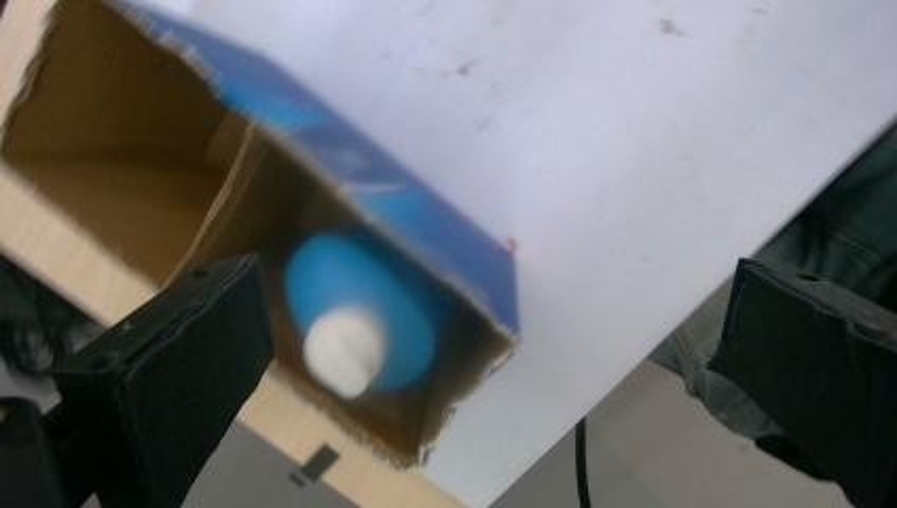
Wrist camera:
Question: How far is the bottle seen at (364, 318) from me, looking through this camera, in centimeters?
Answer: 18.9 centimeters

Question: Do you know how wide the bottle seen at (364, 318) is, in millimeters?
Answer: 86 millimeters

